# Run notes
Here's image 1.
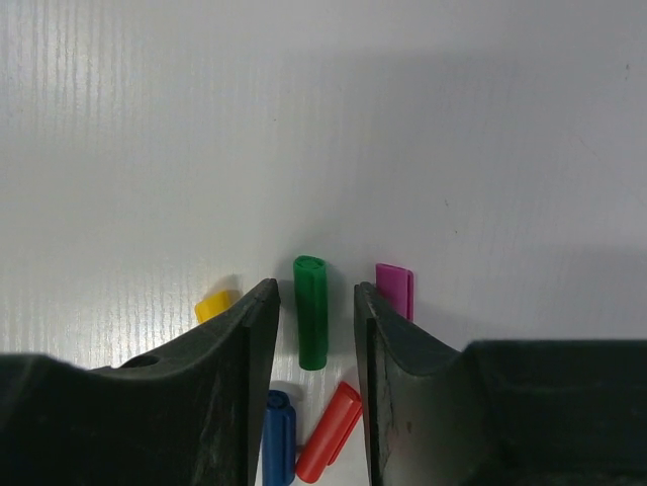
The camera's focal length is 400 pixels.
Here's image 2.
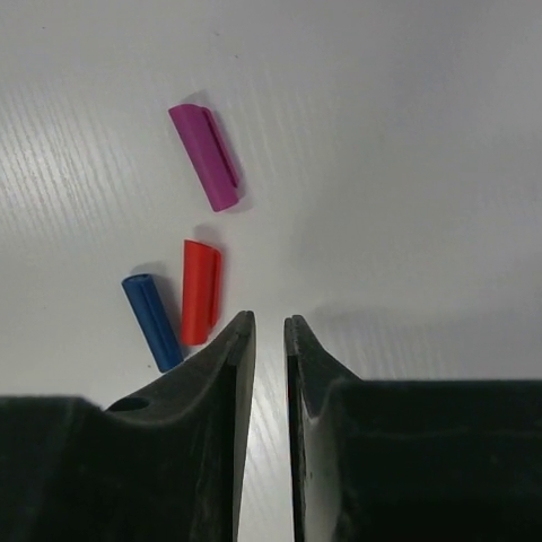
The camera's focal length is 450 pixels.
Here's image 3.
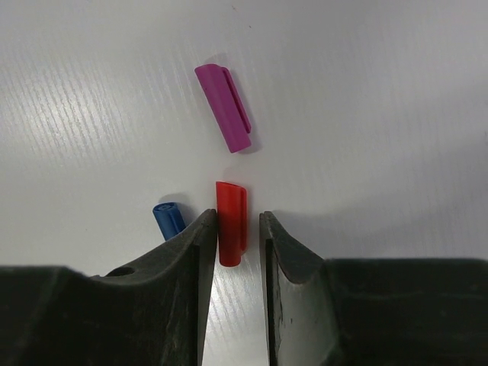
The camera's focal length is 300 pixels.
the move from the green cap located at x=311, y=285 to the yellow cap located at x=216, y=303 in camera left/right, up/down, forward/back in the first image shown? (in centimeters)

3.4 to the left, 0.7 down, 0.2 forward

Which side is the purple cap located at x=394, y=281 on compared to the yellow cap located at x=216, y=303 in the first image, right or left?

right

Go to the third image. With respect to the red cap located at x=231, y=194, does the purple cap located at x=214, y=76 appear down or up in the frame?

up

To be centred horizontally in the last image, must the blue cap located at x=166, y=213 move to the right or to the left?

right

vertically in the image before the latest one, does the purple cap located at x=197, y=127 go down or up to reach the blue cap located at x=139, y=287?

down

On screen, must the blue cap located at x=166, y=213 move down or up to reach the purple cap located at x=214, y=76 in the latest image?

up

